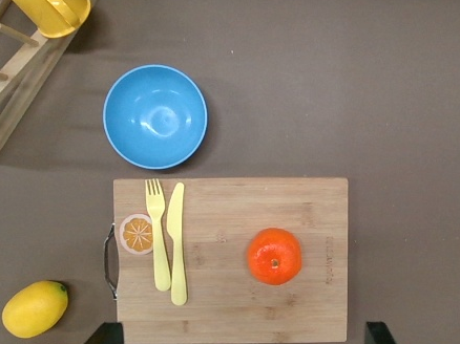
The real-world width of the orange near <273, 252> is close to 2.8 inches.
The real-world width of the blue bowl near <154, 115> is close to 5.2 inches.
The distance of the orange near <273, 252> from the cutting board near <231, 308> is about 4.9 inches.
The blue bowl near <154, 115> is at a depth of 22.2 inches.
